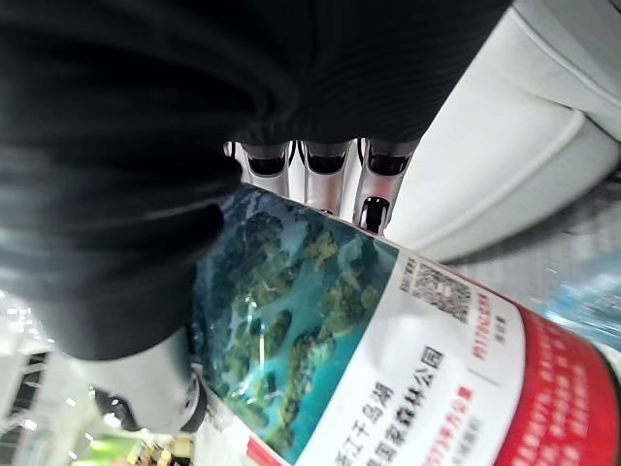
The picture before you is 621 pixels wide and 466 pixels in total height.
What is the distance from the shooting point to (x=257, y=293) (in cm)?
8.2

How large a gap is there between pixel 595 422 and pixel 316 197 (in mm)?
119

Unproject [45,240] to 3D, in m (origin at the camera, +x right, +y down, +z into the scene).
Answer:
(-0.040, -0.001, 0.046)

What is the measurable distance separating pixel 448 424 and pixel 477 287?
3.9cm

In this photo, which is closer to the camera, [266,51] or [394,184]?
[266,51]

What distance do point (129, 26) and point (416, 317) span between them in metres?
0.08

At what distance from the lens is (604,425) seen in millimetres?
63

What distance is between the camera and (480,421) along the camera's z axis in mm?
64

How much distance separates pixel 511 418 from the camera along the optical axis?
64 millimetres

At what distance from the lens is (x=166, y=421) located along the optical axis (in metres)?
0.07

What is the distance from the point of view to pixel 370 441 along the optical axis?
0.06m

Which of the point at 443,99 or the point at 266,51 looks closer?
the point at 266,51

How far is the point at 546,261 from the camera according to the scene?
0.64 metres

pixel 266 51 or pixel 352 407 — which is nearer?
pixel 266 51

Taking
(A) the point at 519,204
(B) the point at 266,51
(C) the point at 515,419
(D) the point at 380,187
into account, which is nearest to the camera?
(B) the point at 266,51

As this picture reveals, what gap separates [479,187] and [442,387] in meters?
0.53

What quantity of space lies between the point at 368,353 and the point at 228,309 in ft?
0.13

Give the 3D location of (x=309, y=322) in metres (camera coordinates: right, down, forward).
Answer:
(0.002, 0.021, 0.077)

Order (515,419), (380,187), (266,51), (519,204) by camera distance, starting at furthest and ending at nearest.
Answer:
(519,204)
(380,187)
(515,419)
(266,51)

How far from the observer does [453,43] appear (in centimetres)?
5.1

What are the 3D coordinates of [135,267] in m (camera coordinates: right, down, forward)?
(-0.029, 0.004, 0.051)

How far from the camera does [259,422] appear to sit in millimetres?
73

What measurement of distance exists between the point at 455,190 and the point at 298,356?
1.755 feet
